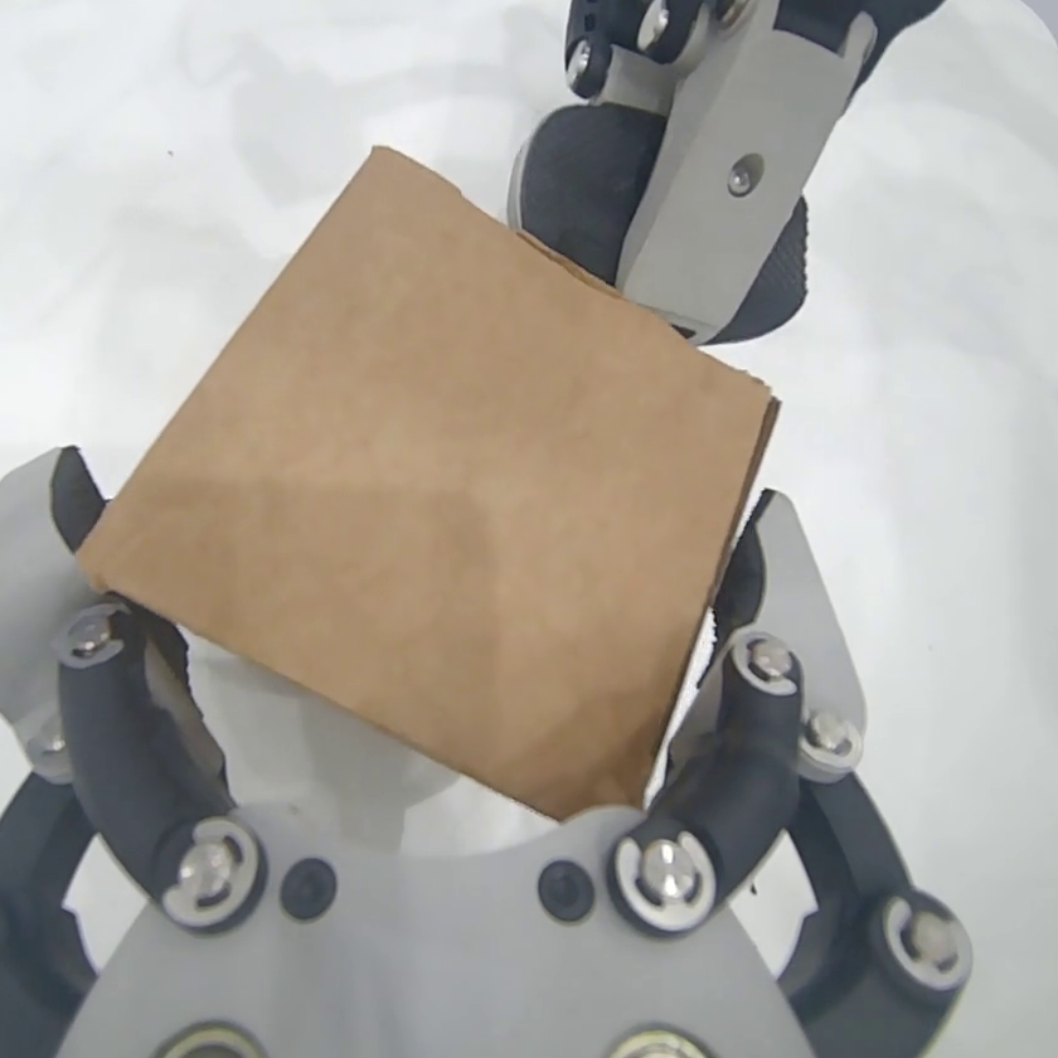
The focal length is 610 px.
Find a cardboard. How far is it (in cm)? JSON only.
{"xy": [456, 489], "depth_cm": 9.1}
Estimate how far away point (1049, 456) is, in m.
0.24
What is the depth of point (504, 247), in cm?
10.5
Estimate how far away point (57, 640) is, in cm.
7.9
